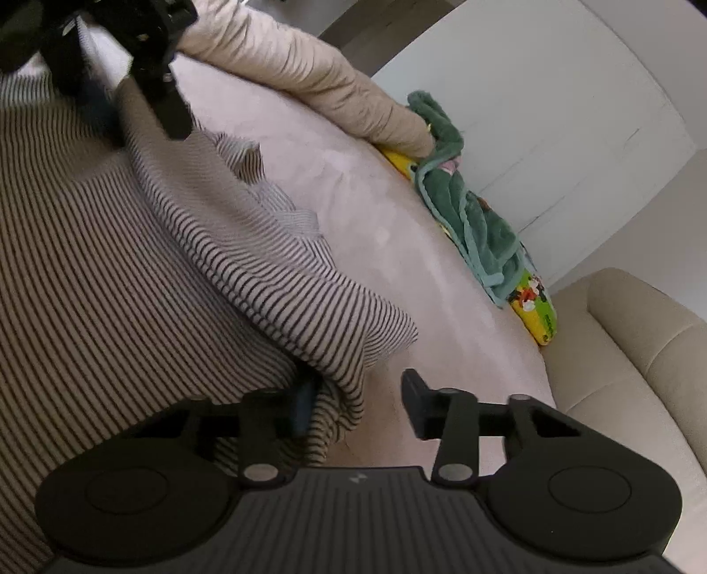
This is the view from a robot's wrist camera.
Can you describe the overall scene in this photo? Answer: A black gripper is seen close to a striped cloth lying on a pale pink bed surface. Behind it are a rolled beige bundle, a green cloth draped over something yellow with a cartoon print, and a padded beige headboard. The walls in the background are pale.
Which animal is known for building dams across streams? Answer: The beaver is known for building dams across streams.
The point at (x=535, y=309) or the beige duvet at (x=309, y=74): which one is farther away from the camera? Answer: Measured from the camera, the farther of the point at (x=535, y=309) and the beige duvet at (x=309, y=74) is the point at (x=535, y=309).
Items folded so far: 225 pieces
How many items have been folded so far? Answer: 225 pieces
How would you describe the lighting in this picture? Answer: The lighting is soft and rather dim, without harsh shadows.
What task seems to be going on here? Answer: A gripper seems to be handling a striped cloth on a bed, perhaps to fold or tidy it.
